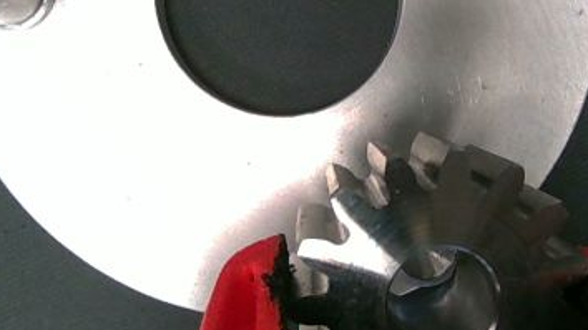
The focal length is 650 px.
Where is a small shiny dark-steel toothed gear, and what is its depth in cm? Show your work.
Pixel: (437, 269)
Edges: (294, 267), (577, 326)
Size in pixels = sqrt((577 - 294)**2 + (326 - 267)**2) = 289 px
Real size ~ 4.1 cm
Depth = focal length * real size / size in pixels = 650 * 4.1 / 289 = 9.2 cm
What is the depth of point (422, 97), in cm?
13.5
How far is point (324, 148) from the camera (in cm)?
13.4
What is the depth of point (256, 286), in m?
0.087
